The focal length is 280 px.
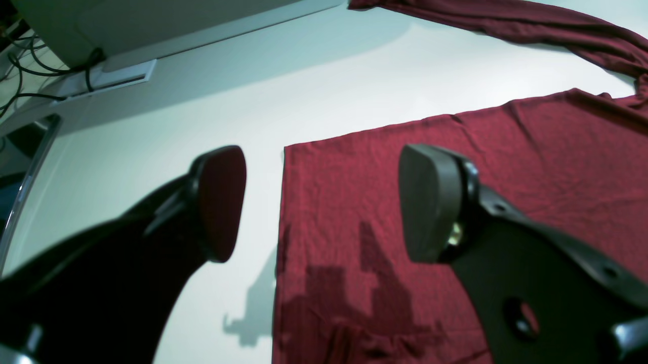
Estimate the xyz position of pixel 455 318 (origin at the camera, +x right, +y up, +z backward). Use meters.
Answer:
(0.104, -0.110, -0.226)

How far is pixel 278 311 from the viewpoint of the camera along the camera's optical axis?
0.263 metres

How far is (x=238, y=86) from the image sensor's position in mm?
468

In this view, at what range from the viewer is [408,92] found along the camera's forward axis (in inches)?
14.52

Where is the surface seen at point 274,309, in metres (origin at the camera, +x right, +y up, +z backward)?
(-0.054, -0.121, -0.266)

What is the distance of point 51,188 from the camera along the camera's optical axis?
44.7 cm

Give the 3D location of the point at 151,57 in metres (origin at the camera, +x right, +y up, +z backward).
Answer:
(-0.384, 0.276, -0.588)

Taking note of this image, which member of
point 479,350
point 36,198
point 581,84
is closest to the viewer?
point 479,350

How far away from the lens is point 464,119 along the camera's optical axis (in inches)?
12.96

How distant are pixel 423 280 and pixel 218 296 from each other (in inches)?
8.11

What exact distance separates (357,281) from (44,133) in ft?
2.219

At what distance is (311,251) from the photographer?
0.288 meters

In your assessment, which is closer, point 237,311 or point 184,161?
point 237,311

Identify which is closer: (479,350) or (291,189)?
(479,350)

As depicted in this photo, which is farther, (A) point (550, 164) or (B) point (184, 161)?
(B) point (184, 161)

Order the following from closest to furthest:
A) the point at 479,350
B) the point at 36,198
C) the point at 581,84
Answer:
the point at 479,350 < the point at 581,84 < the point at 36,198

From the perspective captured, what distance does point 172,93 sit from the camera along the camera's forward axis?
506 millimetres

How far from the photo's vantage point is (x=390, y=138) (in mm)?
338

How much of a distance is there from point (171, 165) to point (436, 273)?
0.382 meters

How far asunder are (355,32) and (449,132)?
266 mm

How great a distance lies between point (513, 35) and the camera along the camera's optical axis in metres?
0.381

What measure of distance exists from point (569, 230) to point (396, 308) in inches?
6.71

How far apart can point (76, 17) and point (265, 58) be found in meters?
0.433
